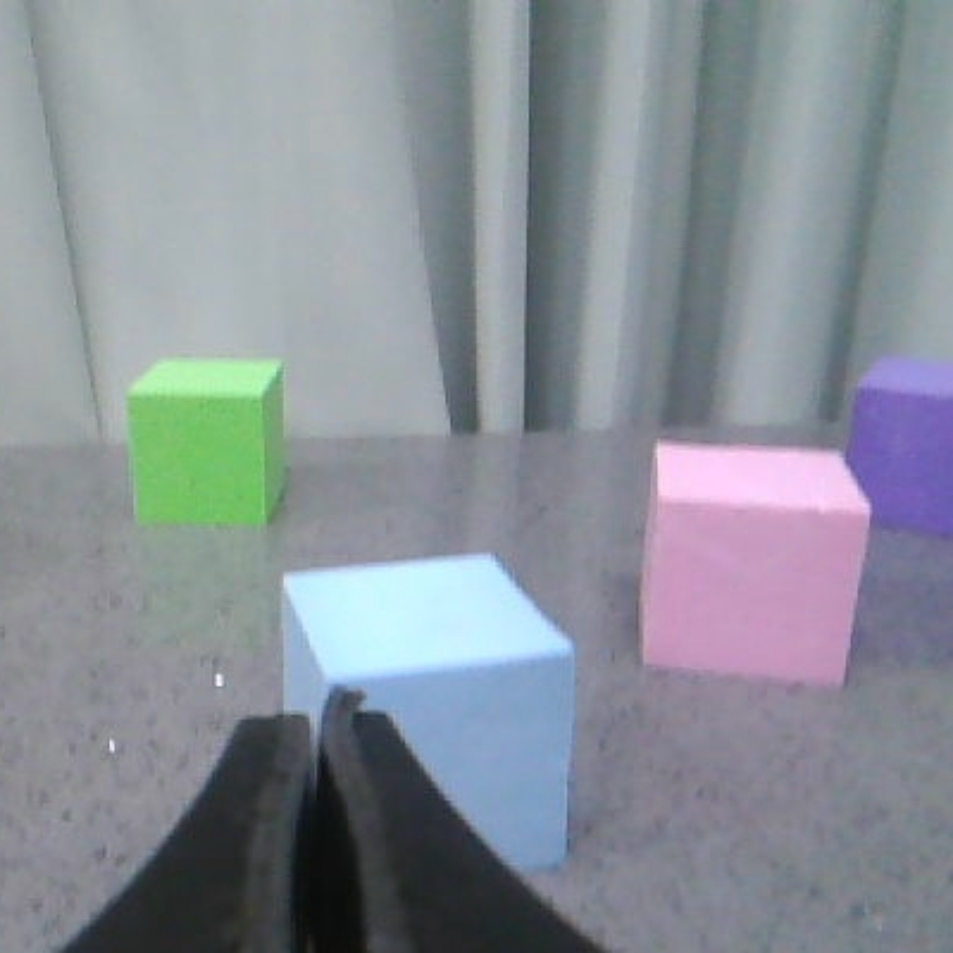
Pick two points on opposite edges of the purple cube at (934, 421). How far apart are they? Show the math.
Physical size ≈ 7.6 cm
Opposite edges: (918, 529), (944, 362)
Apparent size = √((944 − 918)² + (529 − 362)²) = 169 px
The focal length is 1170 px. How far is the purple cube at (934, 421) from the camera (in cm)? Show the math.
Distance from the camera = focal length × physical size ÷ apparent size = 1170 × 7.6 ÷ 169 = 52.6 cm
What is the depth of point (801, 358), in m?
0.666
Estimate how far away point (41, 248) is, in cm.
60.6
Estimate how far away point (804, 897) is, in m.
0.285
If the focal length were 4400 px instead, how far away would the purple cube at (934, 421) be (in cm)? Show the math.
Distance from the camera = focal length × physical size ÷ apparent size = 4400 × 7.6 ÷ 169 = 197.9 cm
